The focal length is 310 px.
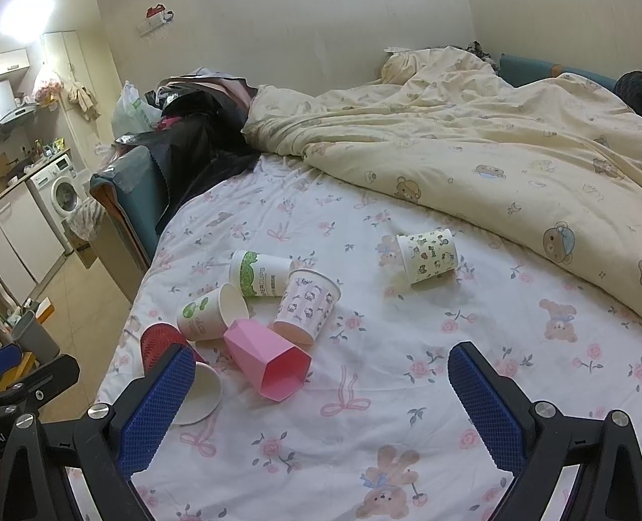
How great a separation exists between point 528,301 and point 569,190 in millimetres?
207

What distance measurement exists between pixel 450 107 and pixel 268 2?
1.143 meters

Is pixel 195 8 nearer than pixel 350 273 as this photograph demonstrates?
No

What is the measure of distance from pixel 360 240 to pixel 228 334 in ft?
0.882

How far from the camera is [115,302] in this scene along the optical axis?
134.4cm

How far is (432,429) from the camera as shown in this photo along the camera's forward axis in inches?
9.77

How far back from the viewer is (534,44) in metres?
0.878

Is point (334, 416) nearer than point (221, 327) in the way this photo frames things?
Yes

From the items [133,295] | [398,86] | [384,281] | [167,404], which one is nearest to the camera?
[167,404]

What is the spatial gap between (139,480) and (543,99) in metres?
1.102

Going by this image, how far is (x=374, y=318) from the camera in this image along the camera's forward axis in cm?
37.6

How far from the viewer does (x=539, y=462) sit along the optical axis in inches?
1.84

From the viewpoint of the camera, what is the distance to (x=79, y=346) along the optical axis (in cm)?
114.9

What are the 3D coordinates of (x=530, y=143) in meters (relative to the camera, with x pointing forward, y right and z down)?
(0.514, 0.447, -0.247)

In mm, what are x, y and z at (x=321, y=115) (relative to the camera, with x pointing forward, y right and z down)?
(851, 2, -431)

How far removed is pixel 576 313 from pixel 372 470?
11.54 inches

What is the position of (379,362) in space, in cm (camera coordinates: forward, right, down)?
(32.4, 6.4, 11.2)

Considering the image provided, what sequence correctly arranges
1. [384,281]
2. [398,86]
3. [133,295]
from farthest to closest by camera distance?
1. [398,86]
2. [133,295]
3. [384,281]

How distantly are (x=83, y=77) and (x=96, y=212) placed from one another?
9.331 feet

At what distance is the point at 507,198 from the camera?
0.383 m

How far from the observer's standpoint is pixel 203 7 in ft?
3.717

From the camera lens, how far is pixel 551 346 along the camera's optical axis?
262mm

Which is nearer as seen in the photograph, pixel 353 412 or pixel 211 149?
pixel 353 412
